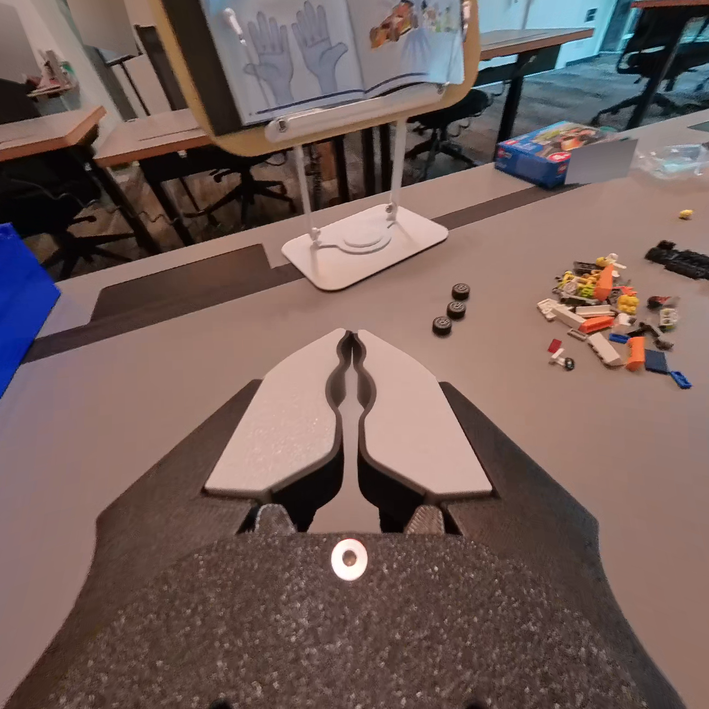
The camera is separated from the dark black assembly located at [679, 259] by 14 inches.
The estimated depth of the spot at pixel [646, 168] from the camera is 20 inches.
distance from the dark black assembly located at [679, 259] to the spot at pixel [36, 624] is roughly 27 inches
